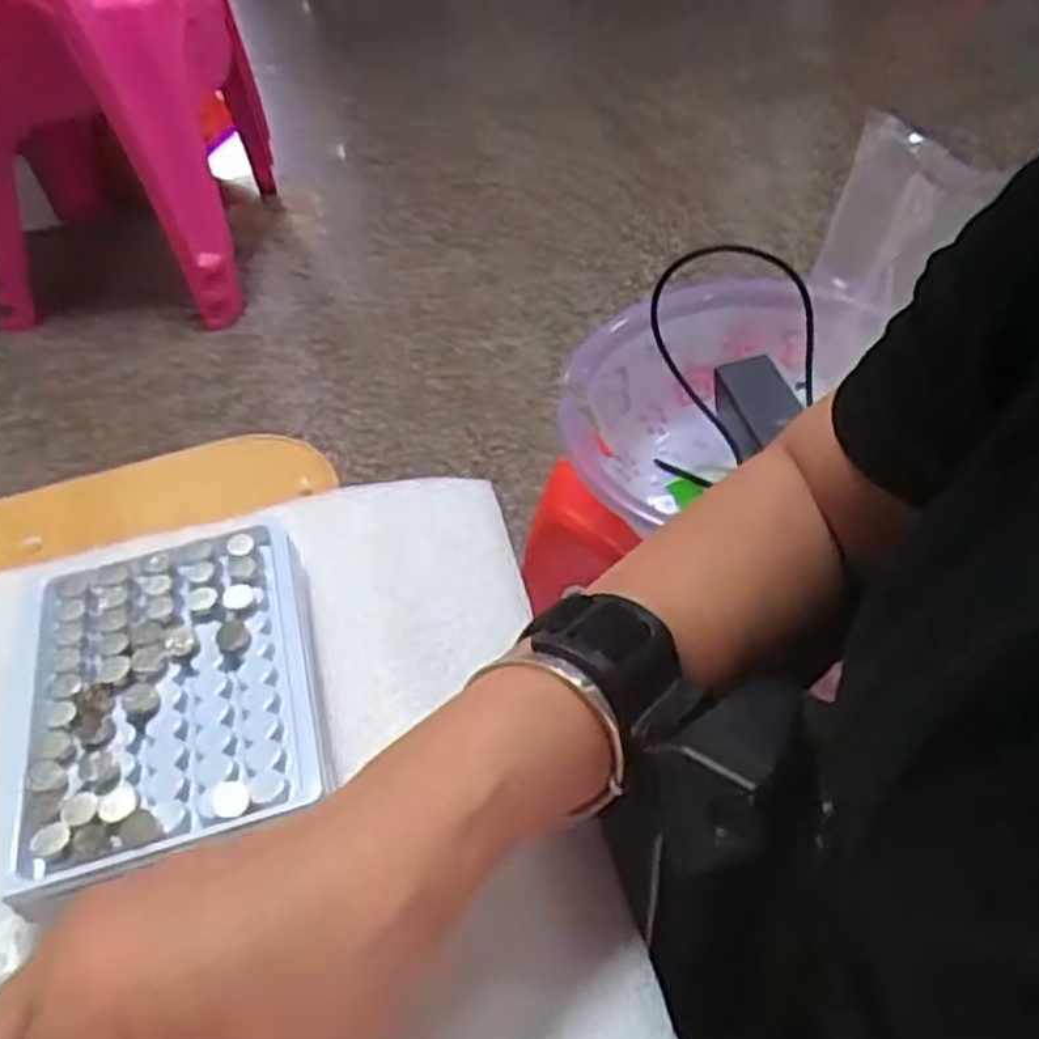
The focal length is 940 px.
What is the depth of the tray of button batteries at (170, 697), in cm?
33.0
